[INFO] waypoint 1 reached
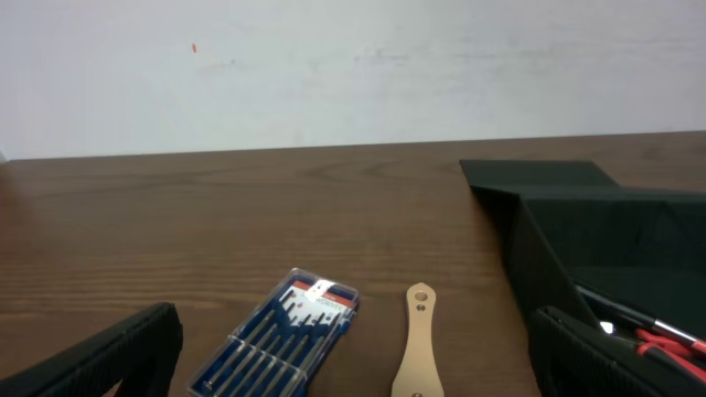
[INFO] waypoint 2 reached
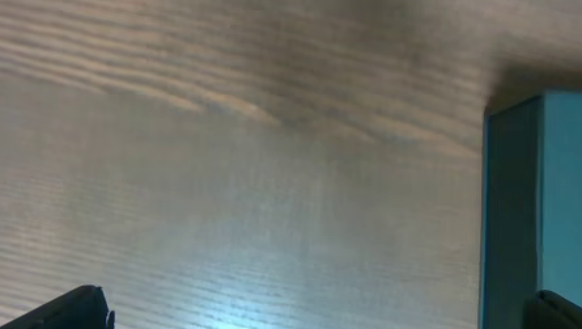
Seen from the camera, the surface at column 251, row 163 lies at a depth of 326 mm.
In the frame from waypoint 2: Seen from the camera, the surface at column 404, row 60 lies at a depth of 331 mm.
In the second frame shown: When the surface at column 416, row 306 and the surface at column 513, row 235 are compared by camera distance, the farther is the surface at column 416, row 306.
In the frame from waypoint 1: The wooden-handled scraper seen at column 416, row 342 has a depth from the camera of 265 mm.
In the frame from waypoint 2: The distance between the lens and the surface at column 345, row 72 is 331 mm.
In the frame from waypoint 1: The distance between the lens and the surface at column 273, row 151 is 603 mm.
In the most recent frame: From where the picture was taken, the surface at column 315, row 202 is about 322 mm away.
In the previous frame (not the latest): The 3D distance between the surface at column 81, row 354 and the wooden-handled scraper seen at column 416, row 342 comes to 234 mm.
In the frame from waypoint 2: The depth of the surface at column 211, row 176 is 325 mm.
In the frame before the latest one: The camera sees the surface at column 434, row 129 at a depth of 608 mm.
